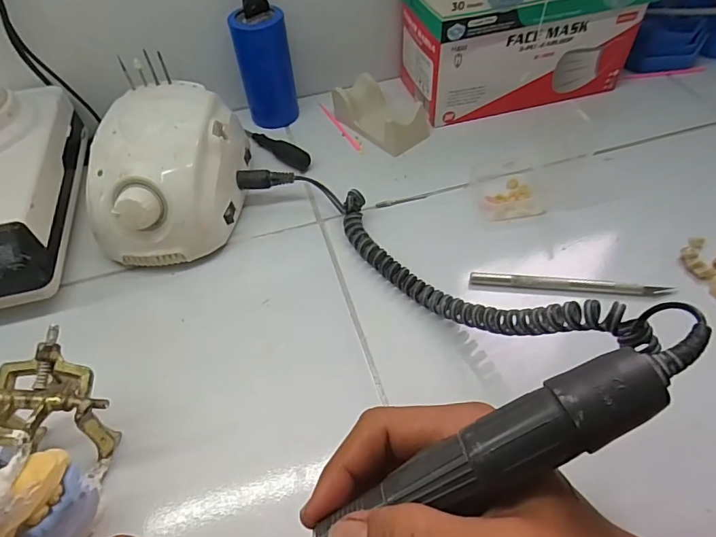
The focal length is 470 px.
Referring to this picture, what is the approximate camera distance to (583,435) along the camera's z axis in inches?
6.65

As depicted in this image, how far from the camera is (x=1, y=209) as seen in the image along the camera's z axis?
0.32m

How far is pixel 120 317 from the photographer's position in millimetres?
343

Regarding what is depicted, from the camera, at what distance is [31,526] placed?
21.9 cm

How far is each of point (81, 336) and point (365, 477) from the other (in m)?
0.24

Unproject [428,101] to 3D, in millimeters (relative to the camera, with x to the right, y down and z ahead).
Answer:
(67, -159, 452)

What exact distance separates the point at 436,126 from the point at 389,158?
6.3 cm

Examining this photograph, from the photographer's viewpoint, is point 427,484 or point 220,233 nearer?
point 427,484

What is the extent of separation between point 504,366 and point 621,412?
119 mm

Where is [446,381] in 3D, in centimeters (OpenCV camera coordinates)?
(5.5, 7.0, 29.3)

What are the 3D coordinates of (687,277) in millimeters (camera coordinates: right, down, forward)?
(230, 6, 330)

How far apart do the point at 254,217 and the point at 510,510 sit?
0.972ft

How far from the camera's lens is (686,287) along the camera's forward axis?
32.5 cm

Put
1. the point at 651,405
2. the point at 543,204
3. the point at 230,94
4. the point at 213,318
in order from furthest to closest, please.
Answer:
the point at 230,94
the point at 543,204
the point at 213,318
the point at 651,405

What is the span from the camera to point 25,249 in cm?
31.6

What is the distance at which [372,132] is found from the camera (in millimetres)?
459

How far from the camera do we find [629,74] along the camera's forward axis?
0.48 meters

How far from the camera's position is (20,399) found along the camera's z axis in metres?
0.25

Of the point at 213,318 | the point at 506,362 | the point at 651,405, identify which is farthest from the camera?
the point at 213,318

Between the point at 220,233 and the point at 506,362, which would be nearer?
the point at 506,362

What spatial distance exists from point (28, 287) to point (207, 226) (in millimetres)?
123

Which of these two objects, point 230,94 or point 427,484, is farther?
point 230,94

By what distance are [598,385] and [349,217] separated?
238 millimetres
